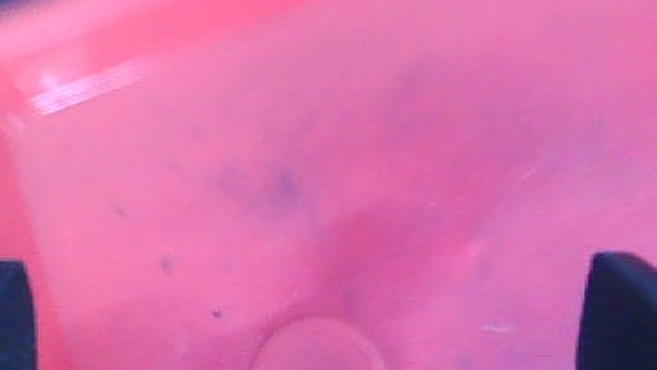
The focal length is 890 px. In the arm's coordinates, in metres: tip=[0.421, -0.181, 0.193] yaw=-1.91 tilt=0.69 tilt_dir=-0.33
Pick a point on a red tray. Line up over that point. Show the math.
Red tray: at (307, 160)
Going straight down, the gripper lands at: (309, 350)
Gap right in the image ≈ 0.000 m
Gap up in the image ≈ 0.069 m
Image right, in the arm's axes = (cos(yaw), sin(yaw)) = (cos(-1.91), sin(-1.91)) = (-0.333, -0.943)
Image up, in the arm's axes = (-sin(yaw), cos(yaw)) = (0.943, -0.333)
Move = gap right · image right + gap up · image up = 0.000 · (-0.333, -0.943) + 0.069 · (0.943, -0.333) = (0.065, -0.023) m
Goal = tip + move = (0.421, -0.181) + (0.065, -0.023) = (0.486, -0.204) m
Length of the move = √(0.065² + (-0.023)²) = 0.069 m
Lined up already (within 0.02 m)? 0.069 ≥ 0.02, so no
